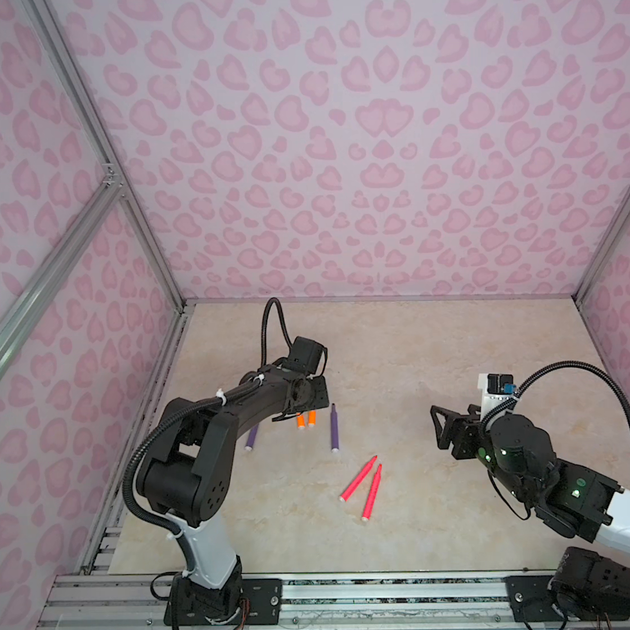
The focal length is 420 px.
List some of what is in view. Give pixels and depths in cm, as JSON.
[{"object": "aluminium front rail frame", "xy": [405, 612], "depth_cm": 73.9}]
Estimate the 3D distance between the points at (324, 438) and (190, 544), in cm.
42.9
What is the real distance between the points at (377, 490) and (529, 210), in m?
0.766
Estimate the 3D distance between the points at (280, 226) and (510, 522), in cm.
86.1
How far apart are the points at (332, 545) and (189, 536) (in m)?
0.353
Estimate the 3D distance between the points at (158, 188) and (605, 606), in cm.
117.9
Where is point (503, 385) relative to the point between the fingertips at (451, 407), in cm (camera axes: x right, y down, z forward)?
5.3, -5.3, -11.7
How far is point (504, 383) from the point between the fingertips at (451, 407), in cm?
14.0
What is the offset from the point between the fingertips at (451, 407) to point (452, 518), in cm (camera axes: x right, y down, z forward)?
2.2, 23.7, 8.8
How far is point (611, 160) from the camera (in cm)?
95.4
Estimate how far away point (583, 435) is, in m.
0.965
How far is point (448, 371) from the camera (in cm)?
107.2
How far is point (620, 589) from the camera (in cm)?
59.8
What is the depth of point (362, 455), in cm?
92.9
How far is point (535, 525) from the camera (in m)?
0.842
